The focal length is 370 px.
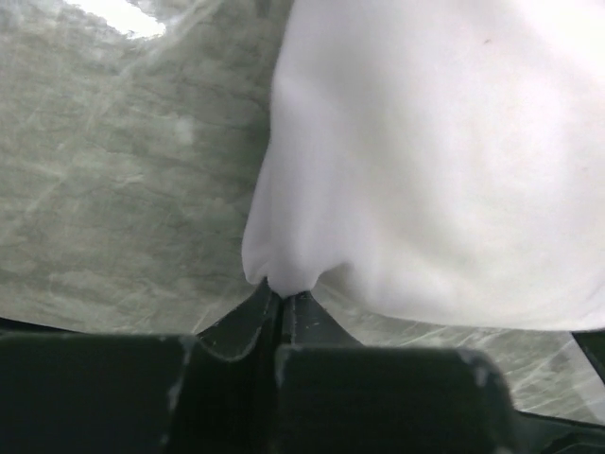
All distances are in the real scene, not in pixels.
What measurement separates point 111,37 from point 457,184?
10.1 cm

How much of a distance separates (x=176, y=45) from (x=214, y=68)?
0.035ft

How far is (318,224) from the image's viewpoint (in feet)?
0.38

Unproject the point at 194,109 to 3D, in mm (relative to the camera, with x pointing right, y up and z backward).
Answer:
(-30, 34, -104)

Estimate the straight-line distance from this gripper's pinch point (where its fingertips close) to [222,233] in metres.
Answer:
0.03

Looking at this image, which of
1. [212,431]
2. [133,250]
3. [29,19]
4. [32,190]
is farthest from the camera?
[133,250]

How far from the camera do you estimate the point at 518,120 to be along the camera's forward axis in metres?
0.10

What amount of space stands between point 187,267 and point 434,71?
4.16 inches

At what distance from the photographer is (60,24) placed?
86 mm

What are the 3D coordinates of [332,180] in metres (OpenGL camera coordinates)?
(0.009, 0.014, -0.109)

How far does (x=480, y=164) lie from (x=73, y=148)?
0.12 m

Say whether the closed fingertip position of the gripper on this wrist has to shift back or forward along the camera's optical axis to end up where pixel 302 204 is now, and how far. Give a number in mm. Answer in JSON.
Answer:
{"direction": "back", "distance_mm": 39}

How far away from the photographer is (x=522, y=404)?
29.1 centimetres

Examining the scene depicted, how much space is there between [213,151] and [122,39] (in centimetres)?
3.7

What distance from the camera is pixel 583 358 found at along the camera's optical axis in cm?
25.6

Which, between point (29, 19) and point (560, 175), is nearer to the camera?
point (29, 19)

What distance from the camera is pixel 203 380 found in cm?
4.2

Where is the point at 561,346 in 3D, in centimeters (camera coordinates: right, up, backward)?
(16.9, -7.6, -23.8)

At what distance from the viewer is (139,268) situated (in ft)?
0.45

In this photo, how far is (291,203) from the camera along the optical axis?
110mm

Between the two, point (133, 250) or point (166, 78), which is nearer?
point (166, 78)

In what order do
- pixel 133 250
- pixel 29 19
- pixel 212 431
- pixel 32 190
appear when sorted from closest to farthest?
pixel 212 431 < pixel 29 19 < pixel 32 190 < pixel 133 250

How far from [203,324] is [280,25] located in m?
0.12

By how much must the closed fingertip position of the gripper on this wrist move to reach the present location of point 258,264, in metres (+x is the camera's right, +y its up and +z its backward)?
(-0.010, 0.005, 0.014)

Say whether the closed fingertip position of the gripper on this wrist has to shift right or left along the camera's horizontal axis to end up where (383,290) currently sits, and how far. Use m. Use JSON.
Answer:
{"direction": "right", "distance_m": 0.036}

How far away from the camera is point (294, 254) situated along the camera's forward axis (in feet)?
0.39
